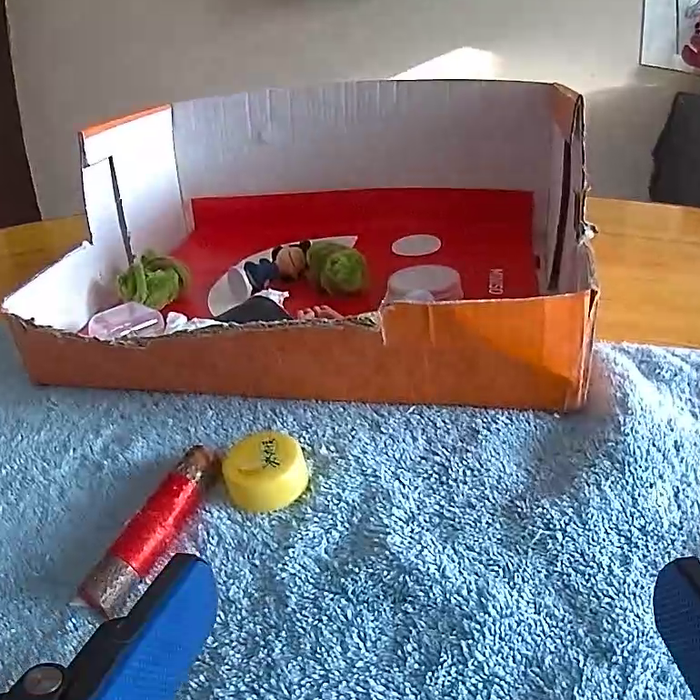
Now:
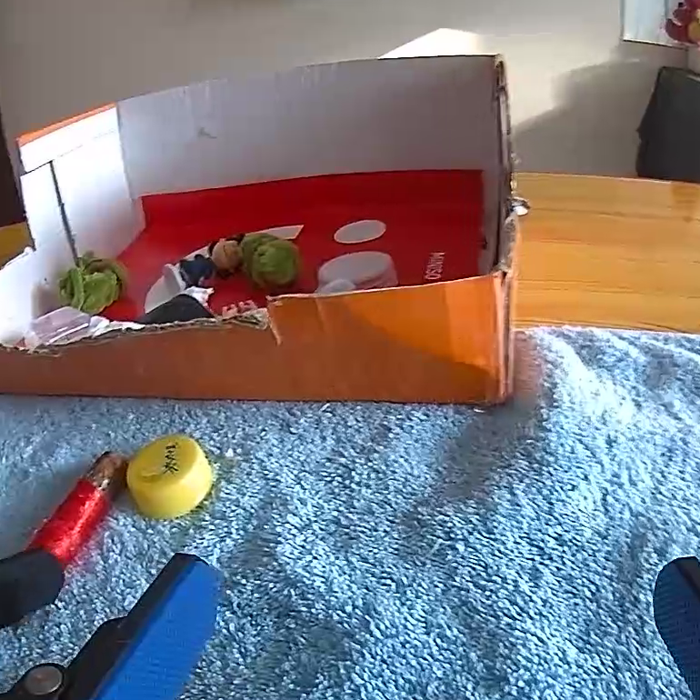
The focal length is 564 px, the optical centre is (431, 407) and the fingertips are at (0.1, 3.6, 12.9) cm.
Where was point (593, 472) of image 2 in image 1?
[666, 472]
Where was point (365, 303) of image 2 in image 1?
[469, 312]
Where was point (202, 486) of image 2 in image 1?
[300, 481]
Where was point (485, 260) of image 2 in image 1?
[542, 278]
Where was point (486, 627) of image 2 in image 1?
[589, 606]
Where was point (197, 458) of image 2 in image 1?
[297, 454]
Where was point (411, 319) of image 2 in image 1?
[509, 330]
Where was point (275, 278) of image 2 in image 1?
[344, 286]
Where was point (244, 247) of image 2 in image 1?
[311, 254]
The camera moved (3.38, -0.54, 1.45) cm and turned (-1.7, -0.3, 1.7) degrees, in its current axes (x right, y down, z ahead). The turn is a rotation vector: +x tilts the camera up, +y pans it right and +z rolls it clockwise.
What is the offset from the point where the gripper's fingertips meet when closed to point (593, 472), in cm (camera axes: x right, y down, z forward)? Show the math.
Same point in image 1: (666, 472)
Lens distortion: too large to triangulate
Depth by eye ~ 17.7 cm
Right of the camera = (x - centre x) * depth / focal length = (593 - 431) * 17.7 / 564 = 5.1 cm
Down from the camera = (y - centre y) * depth / focal length = (472 - 407) * 17.7 / 564 = 2.0 cm
From the fingertips = (right, down, depth) - fingertips = (5.1, 2.0, 17.7) - (0.1, 3.6, 12.9) = (5.0, -1.6, 4.8) cm
Would closing now pinch that exact spot? no
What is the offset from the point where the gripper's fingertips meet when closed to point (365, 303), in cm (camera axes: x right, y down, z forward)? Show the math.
Same point in image 1: (469, 312)
Lens distortion: small
Without the rotation = (469, 312) rotated by (1.7, 0.3, -1.7) degrees = (469, 294)
Parallax in x = 469 - 365 = 104 px
Pixels from centre = 469 - 431 = 38 px
Depth = (focal length * move right - pixels from centre * move ahead) / parallax = (564 * 3.38 - 38 * 1.45) / 104 = (1906.32 - 55.1) / 104 = 1851.22 / 104 = 17.8 cm
Right of the camera = (x - centre x) * depth / focal length = (365 - 431) * 17.8 / 564 = -2.1 cm
Down from the camera = (y - centre y) * depth / focal length = (303 - 407) * 17.8 / 564 = -3.3 cm
From the fingertips = (right, down, depth) - fingertips = (-2.1, -3.3, 17.8) - (0.1, 3.6, 12.9) = (-2.2, -6.9, 4.9) cm
Would closing now pinch that exact spot? no
